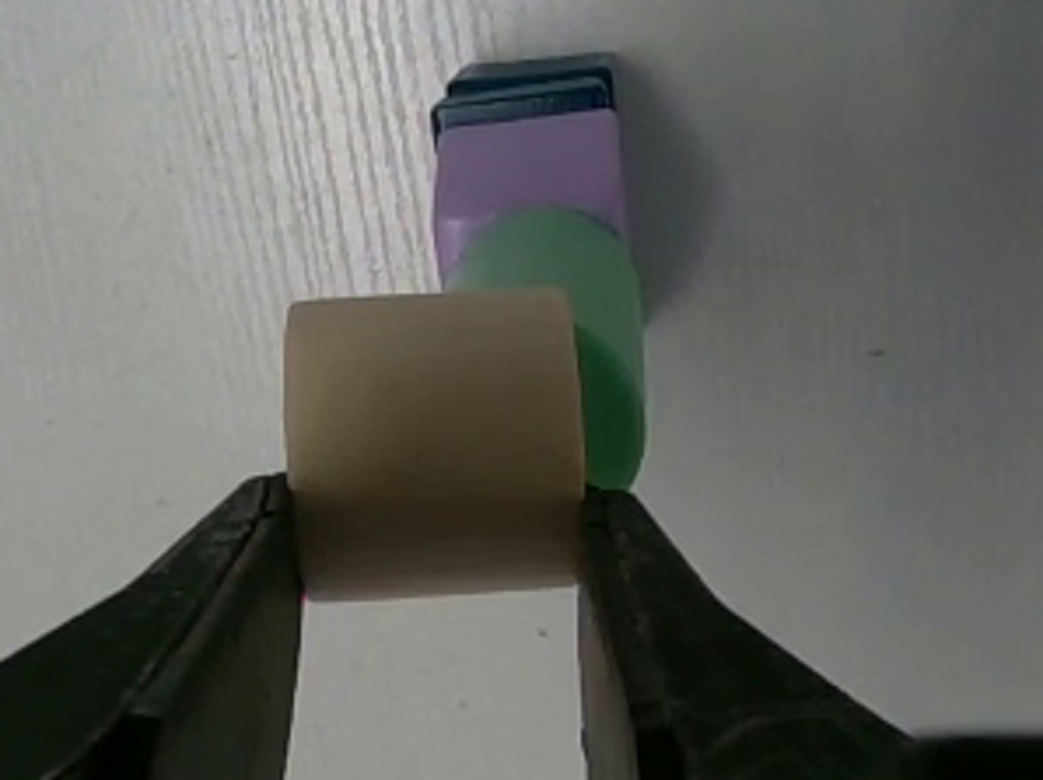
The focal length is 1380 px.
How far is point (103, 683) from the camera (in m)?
0.089
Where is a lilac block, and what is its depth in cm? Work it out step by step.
Location: (544, 159)
Edges: (434, 204), (621, 181)
Size in pixels = sqrt((621 - 434)^2 + (204 - 181)^2) = 188 px
Real size ≈ 3.0 cm
Distance = focal length * real size / size in pixels = 1380 * 3.0 / 188 = 22.0 cm
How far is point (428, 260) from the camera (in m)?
0.286
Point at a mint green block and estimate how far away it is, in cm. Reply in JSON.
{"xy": [537, 246], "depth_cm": 19.9}
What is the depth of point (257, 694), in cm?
12.0
